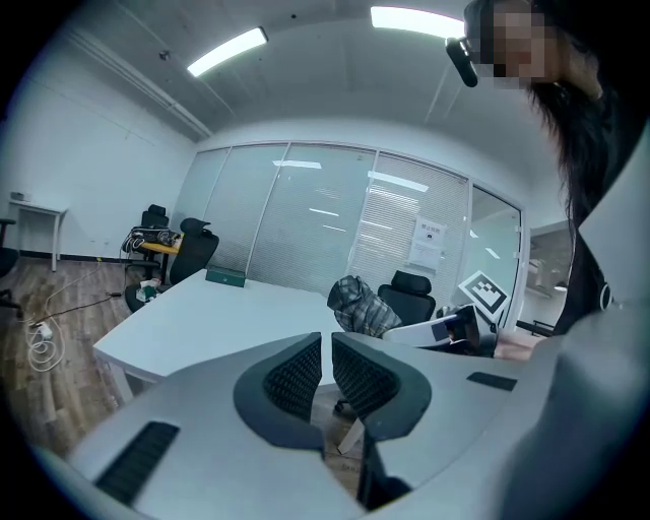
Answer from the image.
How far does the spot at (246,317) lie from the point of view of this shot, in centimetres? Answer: About 57.2 centimetres.
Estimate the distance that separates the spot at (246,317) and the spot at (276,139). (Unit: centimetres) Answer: About 213.3 centimetres.
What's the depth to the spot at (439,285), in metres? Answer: About 1.236 metres.
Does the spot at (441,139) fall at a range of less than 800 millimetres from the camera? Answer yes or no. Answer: No.
